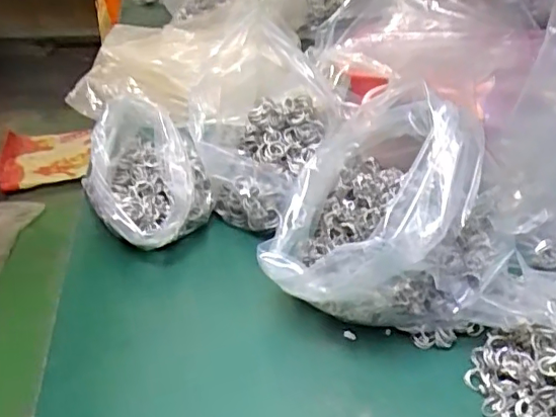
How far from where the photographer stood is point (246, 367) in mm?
487

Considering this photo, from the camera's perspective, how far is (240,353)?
498 millimetres

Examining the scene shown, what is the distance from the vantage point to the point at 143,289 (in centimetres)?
55.7

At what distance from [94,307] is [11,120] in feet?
6.004

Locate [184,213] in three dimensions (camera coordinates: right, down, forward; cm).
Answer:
(-9.4, 0.5, 57.1)

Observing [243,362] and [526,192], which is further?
[526,192]

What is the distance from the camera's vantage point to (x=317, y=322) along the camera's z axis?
0.521m

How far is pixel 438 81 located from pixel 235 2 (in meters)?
0.527

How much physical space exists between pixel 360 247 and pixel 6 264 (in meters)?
1.448

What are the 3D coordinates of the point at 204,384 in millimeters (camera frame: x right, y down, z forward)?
(-62, 147, 474)

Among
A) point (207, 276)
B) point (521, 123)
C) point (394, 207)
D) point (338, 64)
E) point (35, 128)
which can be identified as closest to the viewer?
point (394, 207)

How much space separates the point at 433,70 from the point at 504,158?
0.132 m

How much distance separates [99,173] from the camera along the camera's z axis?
59.3 centimetres

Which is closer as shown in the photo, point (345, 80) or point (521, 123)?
point (521, 123)

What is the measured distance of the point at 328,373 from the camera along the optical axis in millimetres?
476

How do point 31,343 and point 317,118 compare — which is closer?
point 317,118

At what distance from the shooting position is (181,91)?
2.639 ft

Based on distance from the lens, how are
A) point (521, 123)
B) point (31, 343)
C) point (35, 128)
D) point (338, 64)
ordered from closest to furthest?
1. point (521, 123)
2. point (338, 64)
3. point (31, 343)
4. point (35, 128)

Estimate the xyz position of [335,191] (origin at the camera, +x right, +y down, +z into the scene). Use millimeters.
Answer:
(56, -16, 551)

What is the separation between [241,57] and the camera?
620 mm

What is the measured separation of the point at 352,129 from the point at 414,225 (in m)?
0.138

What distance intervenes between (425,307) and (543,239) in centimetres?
17.6

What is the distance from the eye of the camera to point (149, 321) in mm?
527
